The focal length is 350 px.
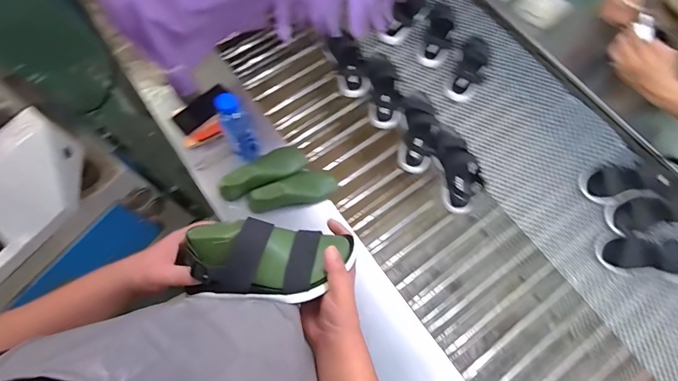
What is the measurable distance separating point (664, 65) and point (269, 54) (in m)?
0.96

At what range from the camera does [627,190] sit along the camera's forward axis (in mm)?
878

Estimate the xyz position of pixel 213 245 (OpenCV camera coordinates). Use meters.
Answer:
(-0.155, 0.068, 0.436)

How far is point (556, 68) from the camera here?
104.9 centimetres

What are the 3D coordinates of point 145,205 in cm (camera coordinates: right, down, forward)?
(-65.1, 5.1, 118.7)

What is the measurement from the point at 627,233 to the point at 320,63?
90.7 cm

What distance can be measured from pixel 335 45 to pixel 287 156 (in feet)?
1.22

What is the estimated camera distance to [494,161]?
3.102 feet

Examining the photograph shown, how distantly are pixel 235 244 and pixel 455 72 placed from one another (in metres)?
0.81

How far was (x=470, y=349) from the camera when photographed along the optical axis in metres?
0.95

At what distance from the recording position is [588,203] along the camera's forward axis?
2.939 feet

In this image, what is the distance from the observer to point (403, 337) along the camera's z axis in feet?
2.48

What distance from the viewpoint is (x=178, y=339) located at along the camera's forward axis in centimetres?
30.0

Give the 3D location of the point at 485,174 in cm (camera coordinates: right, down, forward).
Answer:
(38.4, -4.1, 92.7)

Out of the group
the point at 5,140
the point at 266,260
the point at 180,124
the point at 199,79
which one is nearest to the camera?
the point at 266,260

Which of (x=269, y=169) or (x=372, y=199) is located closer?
(x=269, y=169)

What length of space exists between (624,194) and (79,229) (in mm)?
1455

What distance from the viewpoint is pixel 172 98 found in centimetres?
92.9

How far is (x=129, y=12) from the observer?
2.053 feet

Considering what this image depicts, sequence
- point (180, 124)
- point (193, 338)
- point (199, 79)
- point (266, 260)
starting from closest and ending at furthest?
point (193, 338)
point (266, 260)
point (180, 124)
point (199, 79)

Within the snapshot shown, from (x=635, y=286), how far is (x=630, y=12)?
663 millimetres

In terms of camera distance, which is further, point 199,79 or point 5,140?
point 199,79

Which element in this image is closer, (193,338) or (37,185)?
(193,338)
